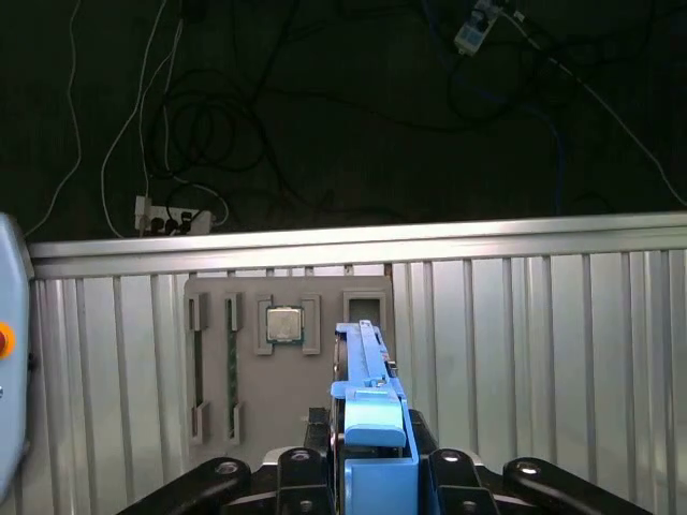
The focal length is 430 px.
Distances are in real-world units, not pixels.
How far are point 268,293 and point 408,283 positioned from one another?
0.141m

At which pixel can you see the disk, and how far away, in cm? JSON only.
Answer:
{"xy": [366, 353], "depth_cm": 17.8}

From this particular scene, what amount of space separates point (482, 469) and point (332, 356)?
0.324m

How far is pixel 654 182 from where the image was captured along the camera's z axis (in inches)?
49.59

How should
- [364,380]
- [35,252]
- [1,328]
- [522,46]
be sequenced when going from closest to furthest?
[364,380] → [1,328] → [35,252] → [522,46]

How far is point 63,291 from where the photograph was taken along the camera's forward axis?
1.434 ft

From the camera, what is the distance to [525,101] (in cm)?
125.7

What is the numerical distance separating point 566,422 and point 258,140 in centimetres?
110.4

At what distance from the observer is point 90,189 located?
1.295m

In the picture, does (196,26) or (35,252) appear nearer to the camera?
(35,252)

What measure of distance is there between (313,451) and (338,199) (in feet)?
3.873

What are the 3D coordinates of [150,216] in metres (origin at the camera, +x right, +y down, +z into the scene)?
(-0.565, -0.138, 1.239)

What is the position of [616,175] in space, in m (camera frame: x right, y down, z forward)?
(0.820, -0.263, 1.261)

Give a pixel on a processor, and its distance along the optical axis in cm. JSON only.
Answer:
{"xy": [283, 323], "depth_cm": 41.5}

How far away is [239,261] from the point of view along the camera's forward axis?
1.424ft

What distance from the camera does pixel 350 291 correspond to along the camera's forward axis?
0.411 m

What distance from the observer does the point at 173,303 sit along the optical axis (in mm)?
436

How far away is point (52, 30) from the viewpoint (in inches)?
51.19

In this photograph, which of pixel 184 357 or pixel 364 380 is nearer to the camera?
pixel 364 380

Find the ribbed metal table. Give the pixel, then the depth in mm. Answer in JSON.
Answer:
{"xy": [538, 353], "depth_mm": 430}
